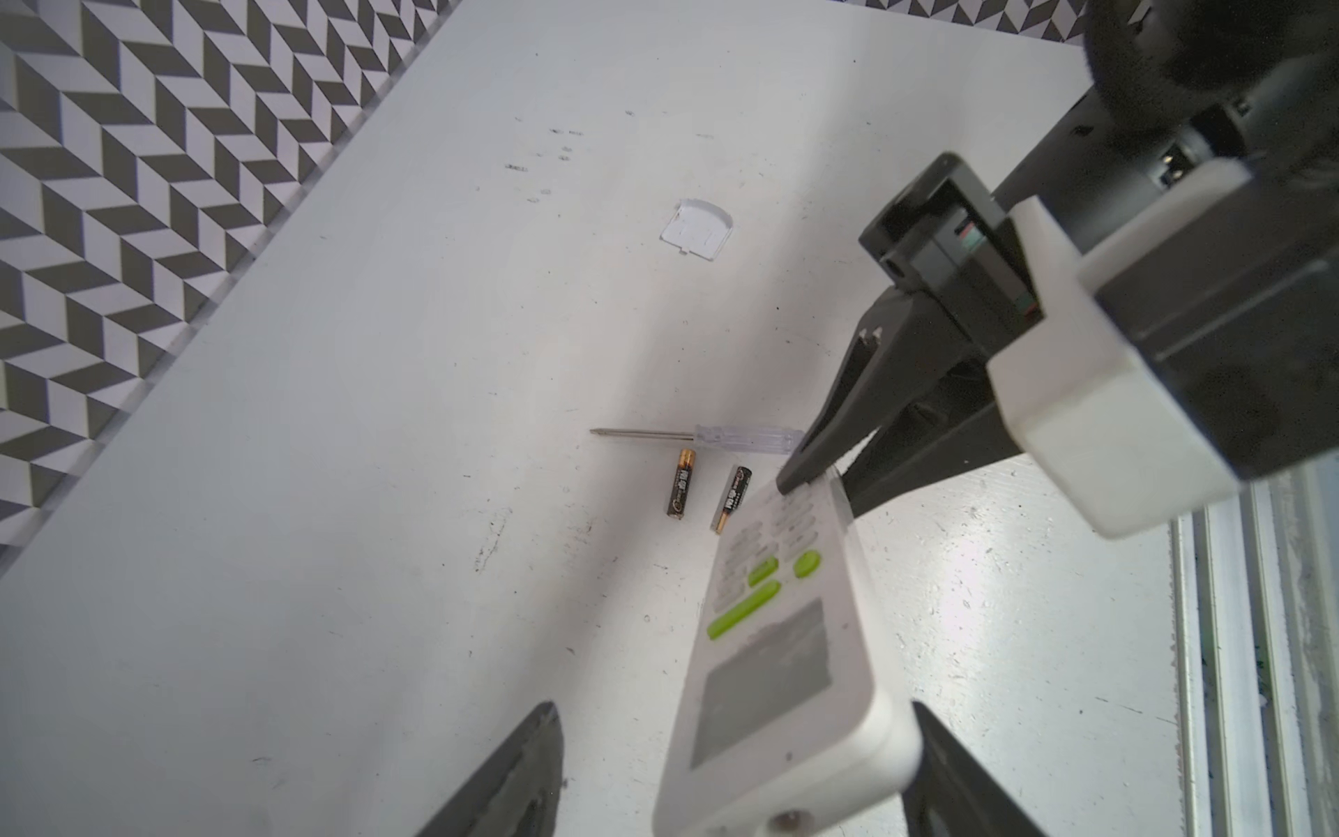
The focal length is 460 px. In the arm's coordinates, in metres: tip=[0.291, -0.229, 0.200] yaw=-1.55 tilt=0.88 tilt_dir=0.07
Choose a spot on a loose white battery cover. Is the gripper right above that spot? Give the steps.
Loose white battery cover: pixel (698, 229)
Spot straight below the gripper: (718, 728)
Offset right in the image ≈ -0.021 m
Offset up in the image ≈ 0.325 m
Image right, in the arm's axes = (cos(yaw), sin(yaw)) = (cos(-1.55), sin(-1.55)) = (0.021, -1.000)
Image up, in the arm's axes = (-sin(yaw), cos(yaw)) = (1.000, 0.021)
Move = offset right * image right + offset up * image up = -0.021 * (0.021, -1.000) + 0.325 * (1.000, 0.021) = (0.325, 0.028) m
Goal = tip + move = (0.291, -0.229) + (0.325, 0.028) = (0.616, -0.201) m
Length of the move = sqrt(0.325^2 + 0.028^2) = 0.326 m
Lined up (within 0.02 m)? 0.326 >= 0.02, so no
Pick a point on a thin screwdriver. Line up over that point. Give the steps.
Thin screwdriver: pixel (696, 434)
Spot straight below the gripper: (718, 728)
Offset right in the image ≈ -0.021 m
Offset up in the image ≈ 0.147 m
Image right, in the arm's axes = (cos(yaw), sin(yaw)) = (cos(-1.55), sin(-1.55)) = (0.021, -1.000)
Image up, in the arm's axes = (-sin(yaw), cos(yaw)) = (1.000, 0.021)
Move = offset right * image right + offset up * image up = -0.021 * (0.021, -1.000) + 0.147 * (1.000, 0.021) = (0.147, 0.024) m
Goal = tip + move = (0.291, -0.229) + (0.147, 0.024) = (0.438, -0.205) m
Length of the move = sqrt(0.147^2 + 0.024^2) = 0.149 m
Lined up before moving (within 0.02 m)? 0.149 >= 0.02, so no
